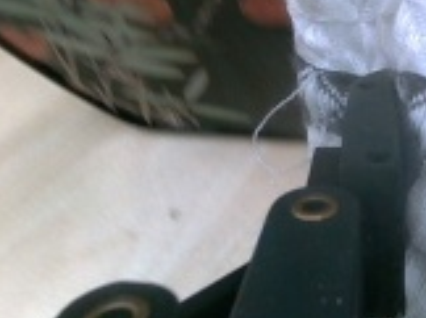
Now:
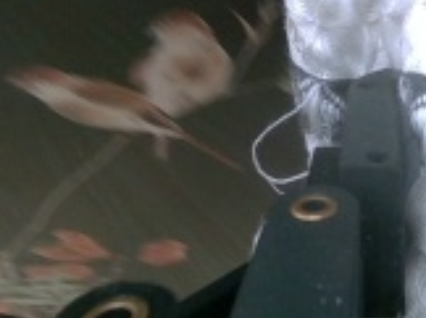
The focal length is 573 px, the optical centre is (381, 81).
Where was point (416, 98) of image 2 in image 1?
moved
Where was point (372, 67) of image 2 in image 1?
moved
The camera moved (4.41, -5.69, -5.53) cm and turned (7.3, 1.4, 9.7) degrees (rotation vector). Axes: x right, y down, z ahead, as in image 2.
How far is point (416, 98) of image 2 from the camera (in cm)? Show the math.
Same point in image 1: it moved, so can't triangulate
Depth by eye ≈ 8.9 cm
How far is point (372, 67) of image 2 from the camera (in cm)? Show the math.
Same point in image 1: it moved, so can't triangulate
Depth by eye ≈ 9.9 cm
